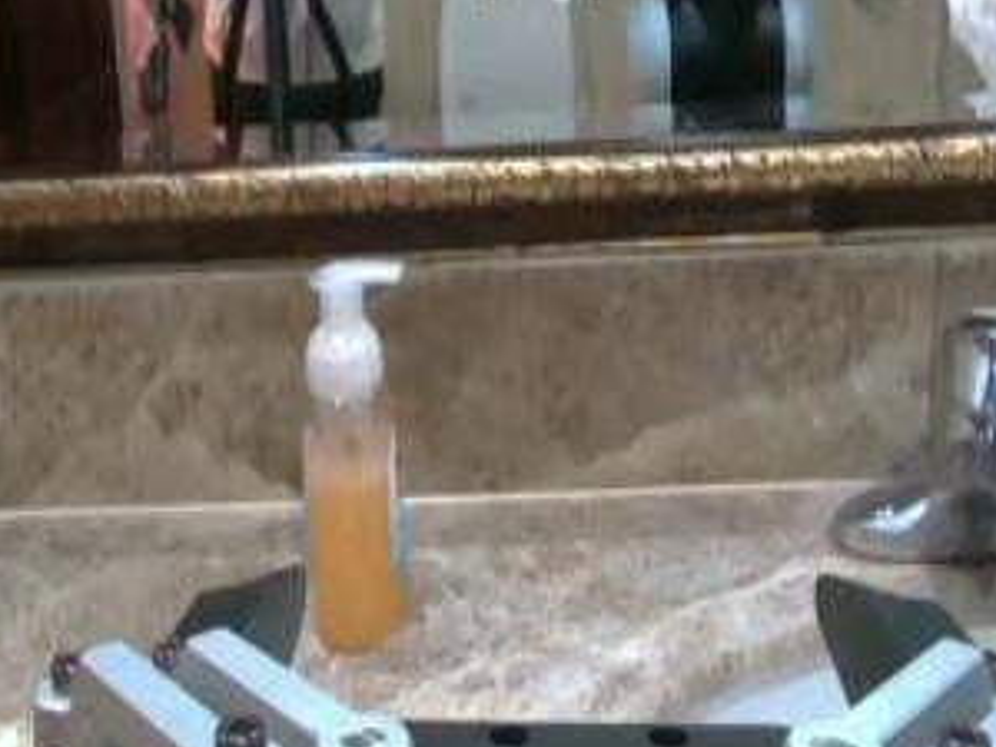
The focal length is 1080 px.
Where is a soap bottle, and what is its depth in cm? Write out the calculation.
Pixel: (350, 446)
Edge pixels: (303, 458), (392, 457)
Span in pixels = √((392 − 303)² + (458 − 457)²) = 89 px
Actual span ≈ 4.9 cm
Depth = focal length × actual span ÷ span in pixels = 1080 × 4.9 ÷ 89 = 59.5 cm
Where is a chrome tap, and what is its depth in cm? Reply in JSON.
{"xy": [984, 496], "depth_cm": 60.6}
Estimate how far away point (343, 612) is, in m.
0.584
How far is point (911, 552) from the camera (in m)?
0.625
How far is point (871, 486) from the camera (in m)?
0.703
